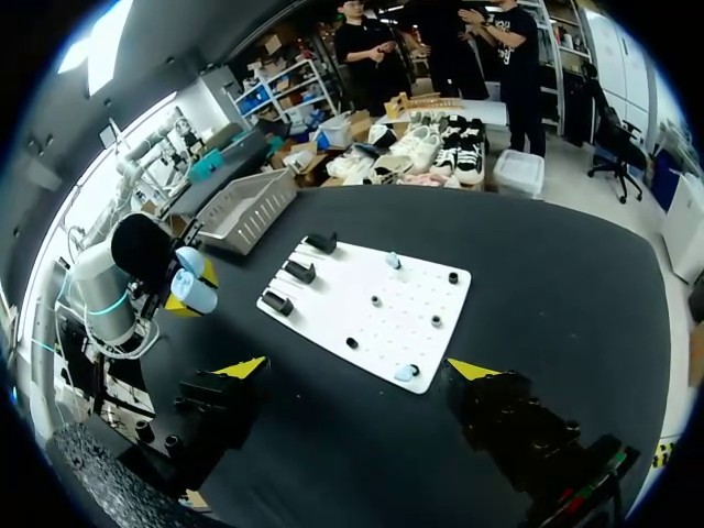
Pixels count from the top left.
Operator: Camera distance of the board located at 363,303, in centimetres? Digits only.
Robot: 29.9
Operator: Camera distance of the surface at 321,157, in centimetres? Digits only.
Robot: 177.9
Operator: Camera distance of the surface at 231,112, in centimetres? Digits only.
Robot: 342.1
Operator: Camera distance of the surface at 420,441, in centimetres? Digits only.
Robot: 18.5
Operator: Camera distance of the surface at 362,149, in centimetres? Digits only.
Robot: 95.8
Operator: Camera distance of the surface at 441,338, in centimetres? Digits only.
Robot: 23.7
